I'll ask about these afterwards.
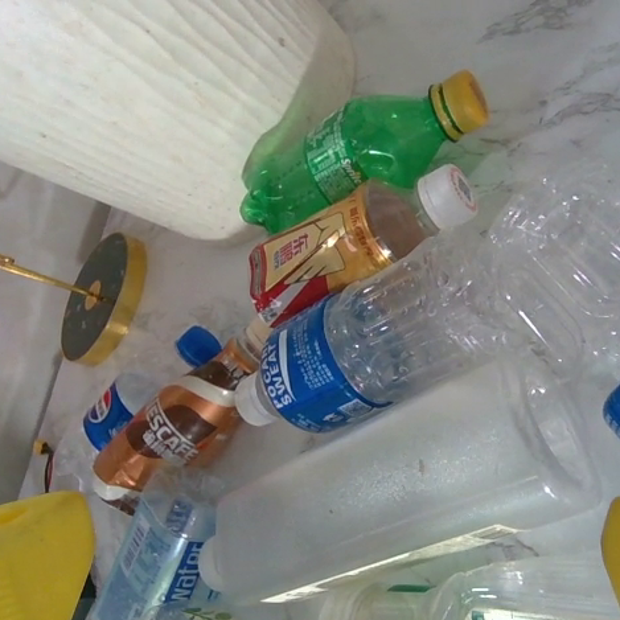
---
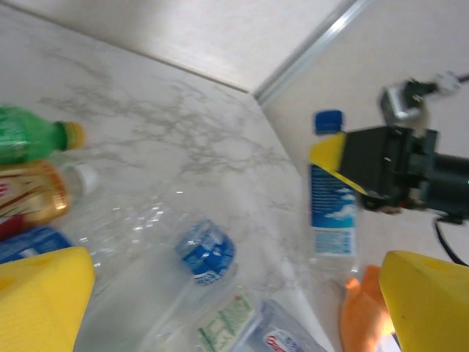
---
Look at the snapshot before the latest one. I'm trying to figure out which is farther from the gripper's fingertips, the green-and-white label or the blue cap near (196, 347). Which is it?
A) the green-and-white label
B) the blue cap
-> B
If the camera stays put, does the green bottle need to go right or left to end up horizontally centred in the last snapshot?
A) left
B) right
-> B
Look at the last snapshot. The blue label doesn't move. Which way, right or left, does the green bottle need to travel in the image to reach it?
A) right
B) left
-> A
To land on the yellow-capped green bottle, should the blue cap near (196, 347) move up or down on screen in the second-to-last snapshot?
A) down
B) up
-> B
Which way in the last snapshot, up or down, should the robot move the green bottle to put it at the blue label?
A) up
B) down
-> B
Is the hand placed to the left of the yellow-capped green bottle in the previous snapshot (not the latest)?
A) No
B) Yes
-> B
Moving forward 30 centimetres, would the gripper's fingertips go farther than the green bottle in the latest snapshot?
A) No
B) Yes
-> B
